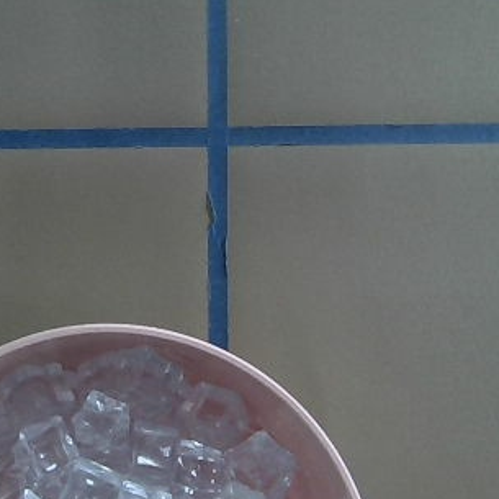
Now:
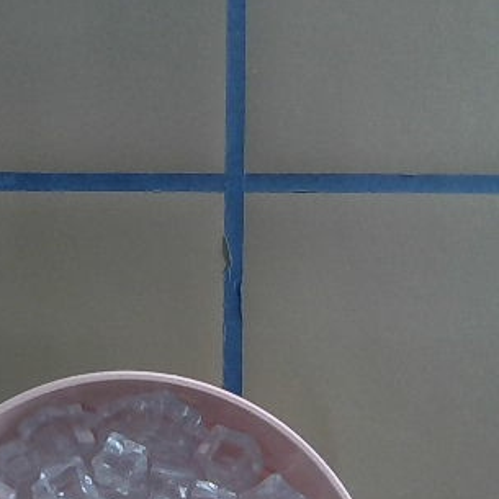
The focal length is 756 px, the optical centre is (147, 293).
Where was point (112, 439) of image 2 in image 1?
[91, 397]
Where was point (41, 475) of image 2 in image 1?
[20, 435]
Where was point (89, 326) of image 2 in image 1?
[70, 286]
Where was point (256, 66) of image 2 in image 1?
[237, 15]
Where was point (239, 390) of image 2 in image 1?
[224, 346]
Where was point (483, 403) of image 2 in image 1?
[474, 358]
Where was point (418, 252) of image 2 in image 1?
[406, 205]
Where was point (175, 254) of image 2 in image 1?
[158, 211]
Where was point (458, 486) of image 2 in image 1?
[450, 443]
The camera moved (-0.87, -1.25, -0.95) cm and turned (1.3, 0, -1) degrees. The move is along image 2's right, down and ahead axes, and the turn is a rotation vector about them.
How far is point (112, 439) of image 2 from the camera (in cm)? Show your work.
Match in image 1: (91, 397)
Lens distortion: small
Without the rotation = (91, 397) rotated by (-1.3, 0, 1) degrees = (89, 414)
Shift in y = 414 − 439 = -25 px
Pixels from centre = 414 − 293 = 121 px
Depth = (focal length × move down − pixels from centre × move ahead) ÷ shift = (756 × (-1.25) − 121 × (-0.95)) ÷ (-25) = (-945 − (-114.95)) ÷ (-25) = -830.05 ÷ (-25) = 33.2 cm
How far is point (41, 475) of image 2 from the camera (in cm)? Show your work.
Match in image 1: (20, 435)
Lens distortion: small
Without the rotation = (20, 435) rotated by (-1.3, 0, 1) degrees = (17, 451)
Shift in x = 17 − 41 = -24 px
Pixels from centre = 17 − 147 = -130 px
Depth = (focal length × move right − pixels from centre × move ahead) ÷ shift = (756 × (-0.87) − (-130) × (-0.95)) ÷ (-24) = (-657.72 − 123.5) ÷ (-24) = -781.22 ÷ (-24) = 32.6 cm
